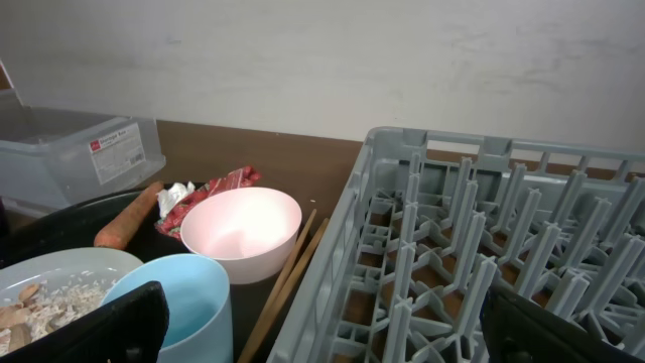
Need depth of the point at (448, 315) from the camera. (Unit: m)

About 0.276 meters

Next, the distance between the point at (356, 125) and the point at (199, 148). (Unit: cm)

About 30.2 centimeters

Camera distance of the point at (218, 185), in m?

About 0.420 meters

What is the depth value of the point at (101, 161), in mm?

About 427 millimeters

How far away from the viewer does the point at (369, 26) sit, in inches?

About 21.2 inches

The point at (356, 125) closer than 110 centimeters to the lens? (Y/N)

Y

